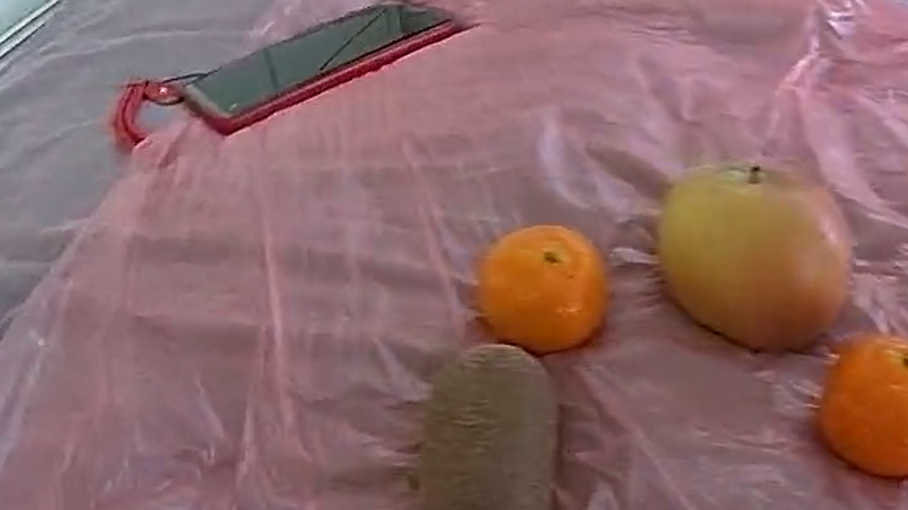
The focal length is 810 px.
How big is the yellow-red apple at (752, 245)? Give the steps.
Actual size ≈ 6.4 cm
Edge pixels: (752, 165), (752, 350)
Size in the image = 350 - 165 = 185 px
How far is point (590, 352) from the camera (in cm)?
27.3
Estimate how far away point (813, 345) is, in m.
0.266
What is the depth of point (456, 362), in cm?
25.0
